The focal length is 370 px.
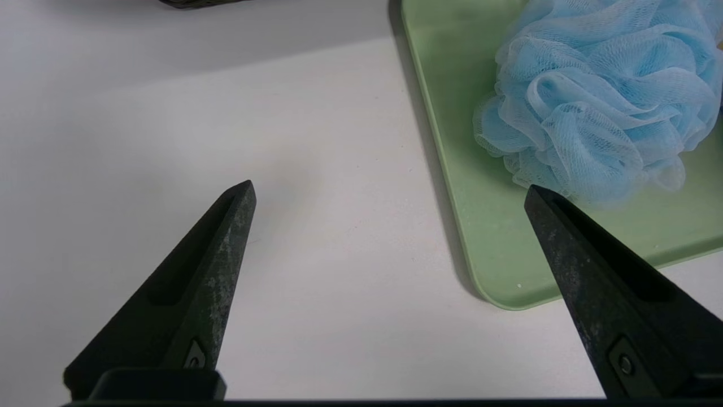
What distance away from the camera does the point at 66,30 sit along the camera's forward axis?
0.26m

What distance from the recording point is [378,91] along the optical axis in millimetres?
277

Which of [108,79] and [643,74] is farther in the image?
[108,79]

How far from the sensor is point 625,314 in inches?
2.96

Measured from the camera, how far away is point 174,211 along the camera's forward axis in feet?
0.84

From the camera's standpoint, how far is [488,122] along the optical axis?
0.24 meters

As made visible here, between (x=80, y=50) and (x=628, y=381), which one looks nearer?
(x=628, y=381)

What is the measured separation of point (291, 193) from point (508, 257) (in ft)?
0.56

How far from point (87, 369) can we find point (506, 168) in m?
0.27

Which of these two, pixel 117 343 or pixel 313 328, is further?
pixel 313 328

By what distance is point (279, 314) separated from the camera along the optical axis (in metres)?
0.26

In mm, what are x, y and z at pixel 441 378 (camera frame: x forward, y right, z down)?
(265, 59, 126)

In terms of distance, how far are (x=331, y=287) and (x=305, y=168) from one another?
0.09 meters

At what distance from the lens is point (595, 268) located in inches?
3.35

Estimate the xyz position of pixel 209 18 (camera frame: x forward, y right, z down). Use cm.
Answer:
(26.9, -11.3, -13.9)

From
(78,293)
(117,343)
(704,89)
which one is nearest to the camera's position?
(117,343)

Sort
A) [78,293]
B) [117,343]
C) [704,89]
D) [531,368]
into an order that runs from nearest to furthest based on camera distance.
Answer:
[117,343] < [704,89] < [78,293] < [531,368]

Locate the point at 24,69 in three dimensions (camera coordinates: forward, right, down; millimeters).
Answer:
(254, -237, -96)

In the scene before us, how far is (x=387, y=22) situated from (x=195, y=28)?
144 millimetres

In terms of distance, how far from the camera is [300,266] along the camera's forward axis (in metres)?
0.26

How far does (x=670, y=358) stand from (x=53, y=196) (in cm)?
32.7

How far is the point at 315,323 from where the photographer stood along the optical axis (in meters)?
0.26

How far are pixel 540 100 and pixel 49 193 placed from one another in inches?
12.79
